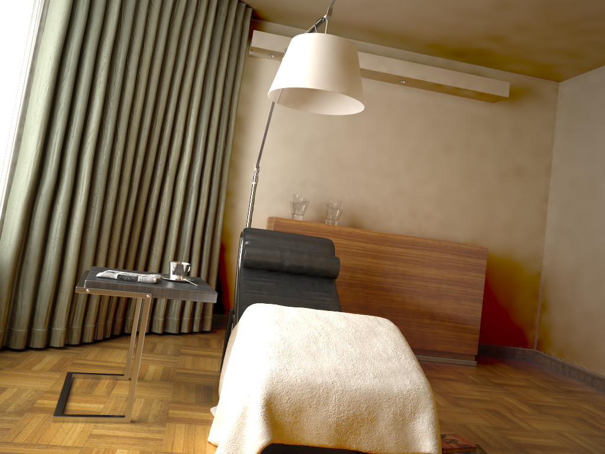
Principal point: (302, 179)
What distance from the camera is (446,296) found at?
3923 millimetres

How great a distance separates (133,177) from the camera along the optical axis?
3262mm

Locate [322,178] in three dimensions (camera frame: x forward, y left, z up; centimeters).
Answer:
(427, -16, 1)

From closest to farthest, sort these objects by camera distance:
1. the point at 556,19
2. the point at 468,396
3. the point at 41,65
the point at 41,65, the point at 468,396, the point at 556,19

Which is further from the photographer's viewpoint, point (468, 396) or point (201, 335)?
point (201, 335)

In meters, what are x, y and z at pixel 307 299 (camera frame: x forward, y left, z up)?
(2.86, -0.03, -0.65)

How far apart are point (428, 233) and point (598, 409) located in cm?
171

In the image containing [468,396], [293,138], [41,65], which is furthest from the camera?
[293,138]

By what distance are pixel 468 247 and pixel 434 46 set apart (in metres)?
1.65

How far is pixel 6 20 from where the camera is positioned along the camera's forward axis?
92.3 inches

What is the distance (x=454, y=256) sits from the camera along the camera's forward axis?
13.0ft

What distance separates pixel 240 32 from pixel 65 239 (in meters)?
1.98

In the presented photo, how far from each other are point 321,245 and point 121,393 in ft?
4.53

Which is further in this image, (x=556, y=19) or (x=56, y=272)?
(x=556, y=19)

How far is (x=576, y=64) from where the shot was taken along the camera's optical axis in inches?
167

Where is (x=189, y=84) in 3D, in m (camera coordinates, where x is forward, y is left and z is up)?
(3.58, 0.77, 0.65)

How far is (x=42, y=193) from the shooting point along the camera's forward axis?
2.77 metres

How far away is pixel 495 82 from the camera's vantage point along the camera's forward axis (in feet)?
14.3

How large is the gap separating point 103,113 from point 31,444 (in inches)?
73.0

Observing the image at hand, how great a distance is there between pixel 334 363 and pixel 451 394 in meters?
1.66

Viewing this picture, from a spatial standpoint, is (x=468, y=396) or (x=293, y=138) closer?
(x=468, y=396)

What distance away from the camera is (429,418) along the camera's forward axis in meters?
1.64

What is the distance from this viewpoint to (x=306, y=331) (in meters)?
1.88
